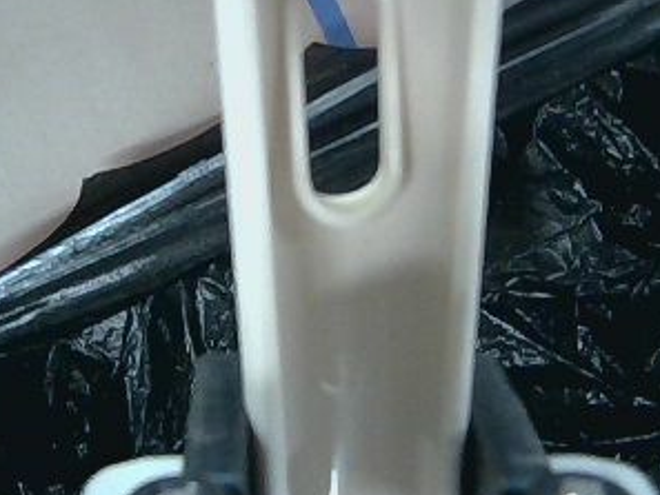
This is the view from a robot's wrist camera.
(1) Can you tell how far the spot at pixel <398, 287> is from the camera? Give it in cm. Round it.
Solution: 14 cm
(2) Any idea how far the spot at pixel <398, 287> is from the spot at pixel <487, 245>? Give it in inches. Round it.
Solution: 9 in
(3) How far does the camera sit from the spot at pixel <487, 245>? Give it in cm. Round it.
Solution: 38 cm
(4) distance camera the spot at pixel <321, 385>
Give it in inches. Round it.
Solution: 6 in
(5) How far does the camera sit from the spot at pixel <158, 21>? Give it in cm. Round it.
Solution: 37 cm
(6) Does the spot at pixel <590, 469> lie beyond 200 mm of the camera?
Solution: no
